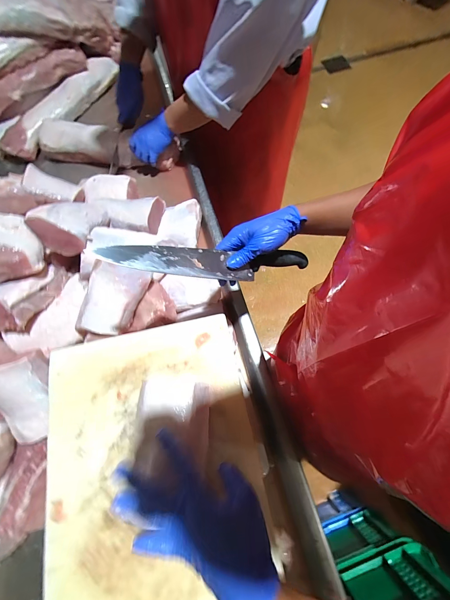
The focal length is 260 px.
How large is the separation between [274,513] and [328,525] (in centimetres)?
71.0

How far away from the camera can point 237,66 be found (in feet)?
1.89

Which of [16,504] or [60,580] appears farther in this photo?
[16,504]

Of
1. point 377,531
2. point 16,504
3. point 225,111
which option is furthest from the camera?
point 377,531

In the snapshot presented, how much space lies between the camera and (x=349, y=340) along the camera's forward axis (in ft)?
0.71

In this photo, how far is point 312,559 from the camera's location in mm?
443

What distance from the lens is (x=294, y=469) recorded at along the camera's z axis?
20.22 inches

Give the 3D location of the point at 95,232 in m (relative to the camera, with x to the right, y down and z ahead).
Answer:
(-0.281, -0.146, 0.561)

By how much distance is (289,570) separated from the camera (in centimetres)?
44.4

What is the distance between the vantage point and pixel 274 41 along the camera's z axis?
0.55 meters

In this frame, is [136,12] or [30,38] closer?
[136,12]

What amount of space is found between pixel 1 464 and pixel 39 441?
0.259ft

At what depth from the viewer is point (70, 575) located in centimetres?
32.9

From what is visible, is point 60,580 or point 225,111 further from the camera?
point 225,111

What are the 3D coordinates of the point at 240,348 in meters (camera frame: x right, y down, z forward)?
(0.033, 0.109, 0.578)

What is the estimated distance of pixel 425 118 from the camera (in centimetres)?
18.6

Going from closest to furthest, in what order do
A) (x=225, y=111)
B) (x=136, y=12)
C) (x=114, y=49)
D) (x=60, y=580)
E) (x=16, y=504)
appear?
(x=60, y=580) → (x=16, y=504) → (x=225, y=111) → (x=136, y=12) → (x=114, y=49)

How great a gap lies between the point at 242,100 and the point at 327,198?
1.408 ft

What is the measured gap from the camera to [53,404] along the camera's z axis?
40.1 cm

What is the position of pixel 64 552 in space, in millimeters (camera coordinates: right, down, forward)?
(-216, 339, 339)

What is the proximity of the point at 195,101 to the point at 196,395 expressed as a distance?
0.69 m

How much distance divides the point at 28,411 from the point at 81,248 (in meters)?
0.33

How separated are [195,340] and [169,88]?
1.08 m
